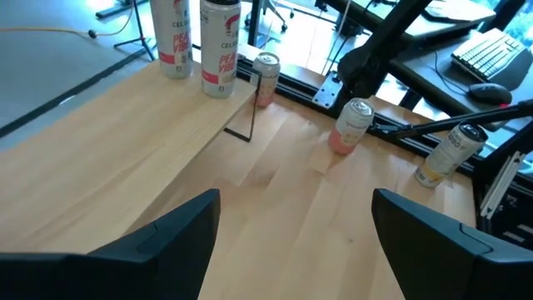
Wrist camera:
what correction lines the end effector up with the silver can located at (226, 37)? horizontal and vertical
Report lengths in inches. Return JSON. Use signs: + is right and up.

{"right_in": -2.8, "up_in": 3.1}

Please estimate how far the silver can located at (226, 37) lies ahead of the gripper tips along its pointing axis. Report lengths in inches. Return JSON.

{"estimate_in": 12.4}

